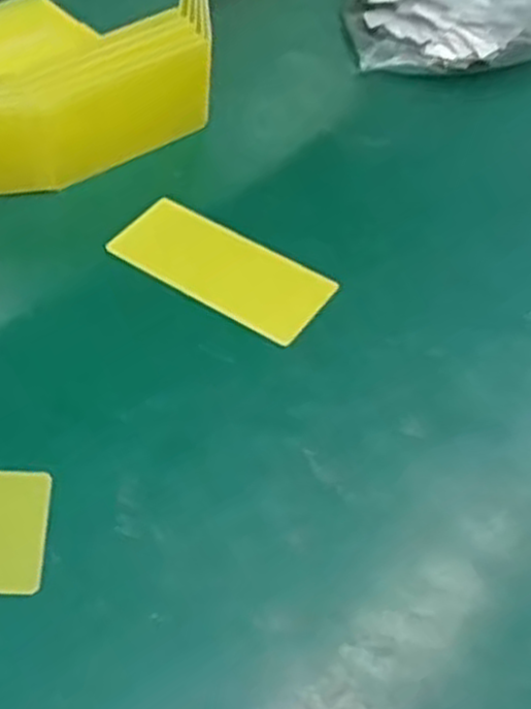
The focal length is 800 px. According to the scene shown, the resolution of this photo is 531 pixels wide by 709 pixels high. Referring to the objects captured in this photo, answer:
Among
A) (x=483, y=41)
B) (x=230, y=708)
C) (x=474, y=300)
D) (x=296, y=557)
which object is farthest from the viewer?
(x=483, y=41)

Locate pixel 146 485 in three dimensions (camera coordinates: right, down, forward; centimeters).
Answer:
(-6.3, 6.9, 41.5)

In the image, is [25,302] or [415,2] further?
[415,2]

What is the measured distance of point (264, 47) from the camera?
2.451 ft

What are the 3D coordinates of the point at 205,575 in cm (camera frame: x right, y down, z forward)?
(-3.0, 10.9, 38.9)

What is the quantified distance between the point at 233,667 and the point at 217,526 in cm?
7.4

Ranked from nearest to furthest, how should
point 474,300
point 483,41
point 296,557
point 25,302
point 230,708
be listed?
point 230,708 < point 296,557 < point 25,302 < point 474,300 < point 483,41

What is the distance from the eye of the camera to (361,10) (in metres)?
0.744

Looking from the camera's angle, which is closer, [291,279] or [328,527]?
[328,527]

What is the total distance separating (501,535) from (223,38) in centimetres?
53.4

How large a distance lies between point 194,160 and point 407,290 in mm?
187

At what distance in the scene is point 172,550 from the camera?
15.54 inches

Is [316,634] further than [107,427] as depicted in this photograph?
No

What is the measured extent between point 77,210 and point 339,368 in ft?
0.706

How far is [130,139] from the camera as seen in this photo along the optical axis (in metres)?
0.574

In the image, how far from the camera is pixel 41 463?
41.3 cm

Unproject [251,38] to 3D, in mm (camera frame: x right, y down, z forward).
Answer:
(-16, -283, 753)

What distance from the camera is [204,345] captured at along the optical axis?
1.578 feet

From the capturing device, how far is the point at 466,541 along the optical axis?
0.416 metres

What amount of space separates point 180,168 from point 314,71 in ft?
0.613

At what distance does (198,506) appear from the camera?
41.4 centimetres

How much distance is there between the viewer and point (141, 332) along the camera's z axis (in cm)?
48.0

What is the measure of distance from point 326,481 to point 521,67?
19.26 inches
